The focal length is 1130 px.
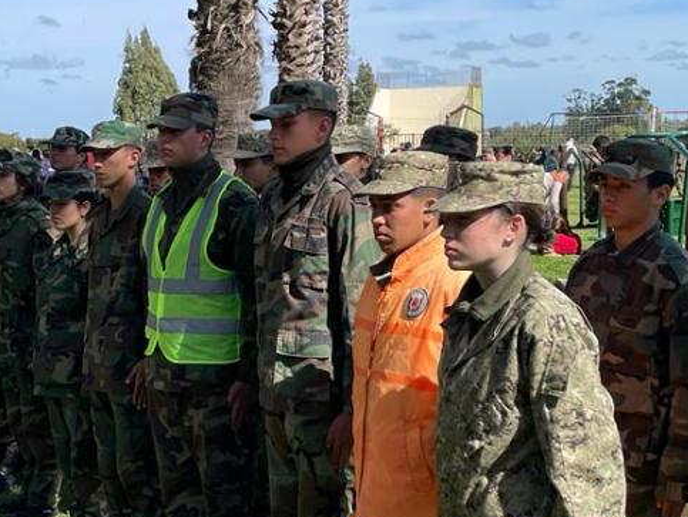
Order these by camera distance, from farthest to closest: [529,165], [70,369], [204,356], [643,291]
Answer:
[70,369] → [204,356] → [643,291] → [529,165]

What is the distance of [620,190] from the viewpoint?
3849 mm

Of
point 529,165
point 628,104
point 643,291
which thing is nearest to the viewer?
point 529,165

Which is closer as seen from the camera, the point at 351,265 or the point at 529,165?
the point at 529,165

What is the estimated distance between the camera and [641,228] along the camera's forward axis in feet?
12.7

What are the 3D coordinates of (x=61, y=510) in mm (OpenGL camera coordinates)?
(-1656, -1483, -6463)

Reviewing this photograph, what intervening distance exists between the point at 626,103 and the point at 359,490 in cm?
3825

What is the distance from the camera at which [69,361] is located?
5.61 meters

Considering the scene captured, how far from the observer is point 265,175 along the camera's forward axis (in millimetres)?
6223

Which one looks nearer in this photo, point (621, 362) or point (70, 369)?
point (621, 362)

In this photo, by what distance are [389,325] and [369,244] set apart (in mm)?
672

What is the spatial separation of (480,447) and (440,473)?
0.20m

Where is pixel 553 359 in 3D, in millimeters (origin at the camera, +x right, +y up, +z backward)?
(493, -242, -2748)

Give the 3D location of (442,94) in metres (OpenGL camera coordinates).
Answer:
(4.18, 7.06, -50.72)

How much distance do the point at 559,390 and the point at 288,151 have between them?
69.5 inches

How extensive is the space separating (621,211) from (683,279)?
0.30 metres

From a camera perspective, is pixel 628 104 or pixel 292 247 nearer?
pixel 292 247

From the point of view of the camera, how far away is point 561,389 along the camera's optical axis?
273 centimetres

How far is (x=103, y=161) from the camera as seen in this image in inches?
203

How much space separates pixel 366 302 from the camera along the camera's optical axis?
360 cm

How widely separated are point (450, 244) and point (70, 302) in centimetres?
324

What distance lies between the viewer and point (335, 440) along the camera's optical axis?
397 centimetres

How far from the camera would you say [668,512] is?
3.74 metres
